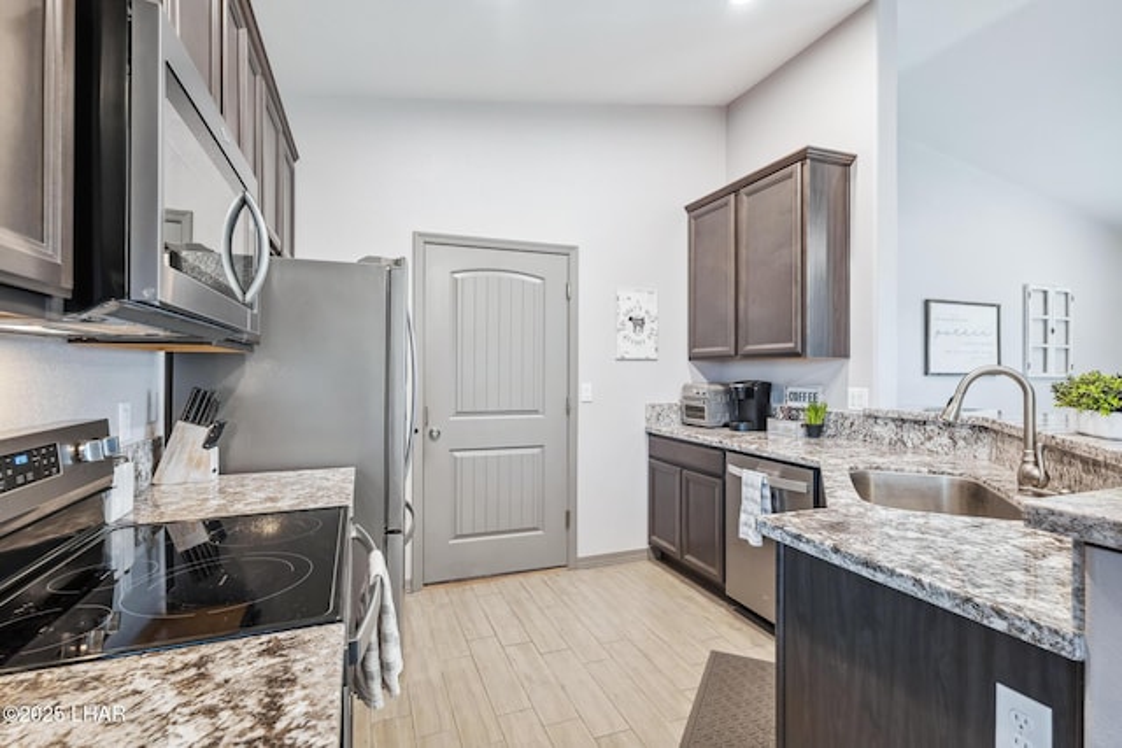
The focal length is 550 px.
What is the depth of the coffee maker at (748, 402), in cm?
337.3
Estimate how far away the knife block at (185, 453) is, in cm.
176.4
